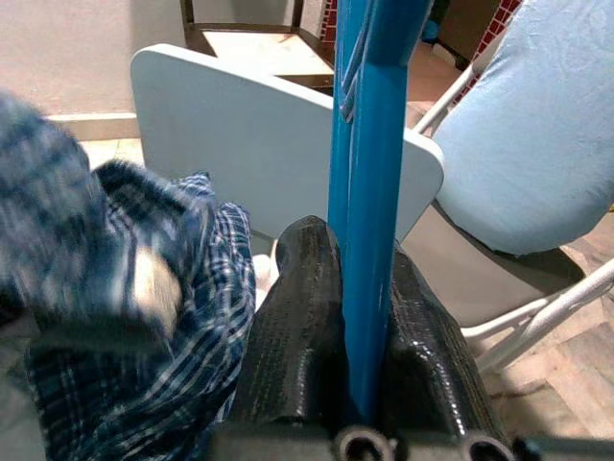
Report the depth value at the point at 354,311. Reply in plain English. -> The depth of the point at 354,311 is 60 mm.
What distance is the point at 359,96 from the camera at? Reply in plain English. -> The range from the camera to the point at 359,96 is 60 mm.
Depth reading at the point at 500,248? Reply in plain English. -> The range from the camera to the point at 500,248 is 631 mm.
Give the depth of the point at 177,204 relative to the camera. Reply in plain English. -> The point at 177,204 has a depth from the camera of 205 mm.
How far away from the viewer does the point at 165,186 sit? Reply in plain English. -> The depth of the point at 165,186 is 209 mm.
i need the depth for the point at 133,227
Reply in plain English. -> The image puts the point at 133,227 at a depth of 188 mm.
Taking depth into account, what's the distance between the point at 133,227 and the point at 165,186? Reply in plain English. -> The distance from the point at 133,227 to the point at 165,186 is 31 mm.
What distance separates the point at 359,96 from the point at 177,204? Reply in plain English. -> The distance separating the point at 359,96 and the point at 177,204 is roughly 164 mm.
